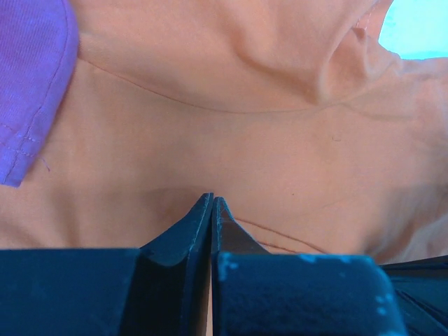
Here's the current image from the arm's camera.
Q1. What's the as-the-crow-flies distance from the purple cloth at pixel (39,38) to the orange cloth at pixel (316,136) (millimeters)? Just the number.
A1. 148

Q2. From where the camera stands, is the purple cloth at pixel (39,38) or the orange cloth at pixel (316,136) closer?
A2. purple cloth

